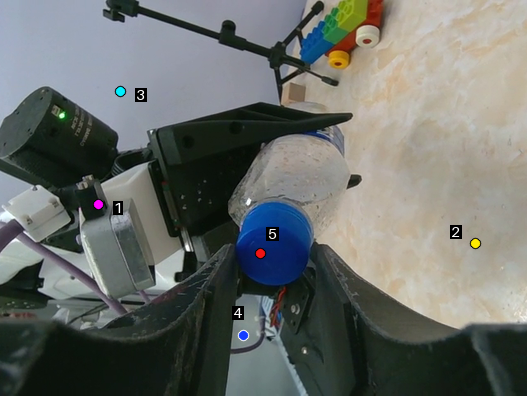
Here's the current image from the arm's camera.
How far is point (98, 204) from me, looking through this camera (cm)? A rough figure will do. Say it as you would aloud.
Eighteen centimetres
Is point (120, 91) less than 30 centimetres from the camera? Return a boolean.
False
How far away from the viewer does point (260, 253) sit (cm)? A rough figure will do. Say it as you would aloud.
Fourteen centimetres
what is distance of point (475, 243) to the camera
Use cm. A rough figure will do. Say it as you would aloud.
Twenty-five centimetres
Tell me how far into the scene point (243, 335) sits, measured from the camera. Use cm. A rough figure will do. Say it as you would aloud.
Sixty-five centimetres
